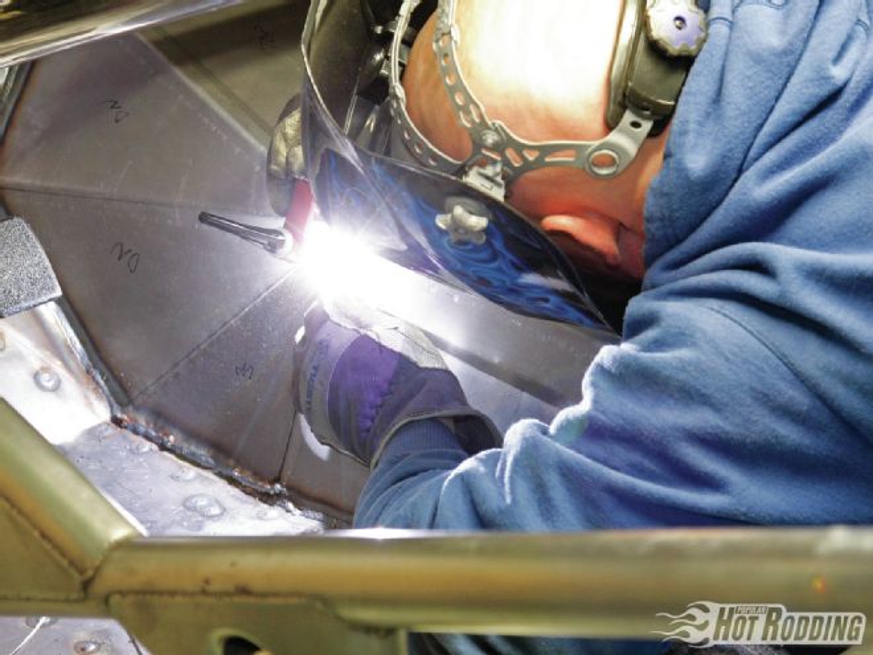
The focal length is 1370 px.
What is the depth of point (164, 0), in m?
1.084
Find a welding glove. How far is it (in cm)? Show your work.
Location: (376, 383)
Opposite edges: (296, 346), (498, 438)
Size in the image = √((498 − 296)² + (438 − 346)²) = 222 px
Real size ≈ 18.0 cm
Distance = focal length × real size ÷ size in the image = 1370 × 18.0 ÷ 222 = 111.1 cm
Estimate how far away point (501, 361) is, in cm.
116.8
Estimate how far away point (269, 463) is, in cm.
122.3
